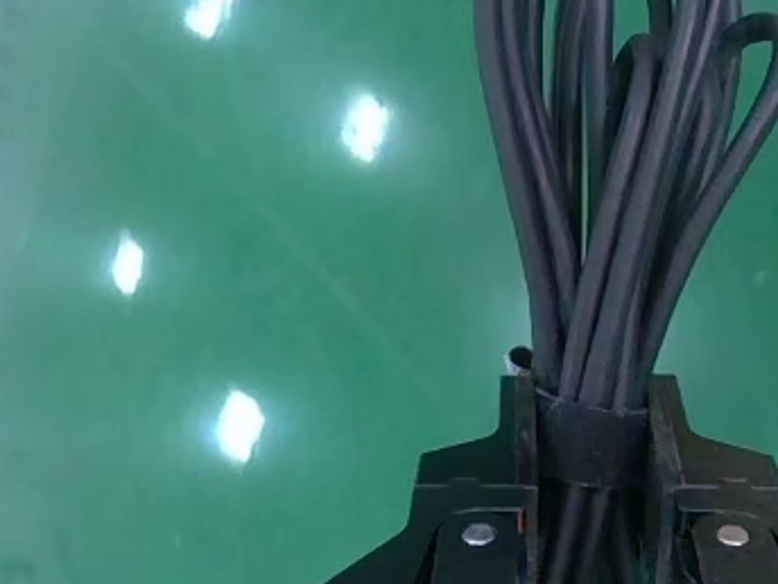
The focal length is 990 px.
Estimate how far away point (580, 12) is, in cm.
14.6
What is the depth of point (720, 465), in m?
0.142
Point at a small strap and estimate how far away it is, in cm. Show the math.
Location: (591, 438)
Opposite edges: (586, 485), (592, 408)
Size in the image = √((592 − 586)² + (485 − 408)²) = 77 px
True size ≈ 1.2 cm
Depth = focal length × true size ÷ size in the image = 990 × 1.2 ÷ 77 = 15.4 cm
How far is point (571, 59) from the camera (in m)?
0.149
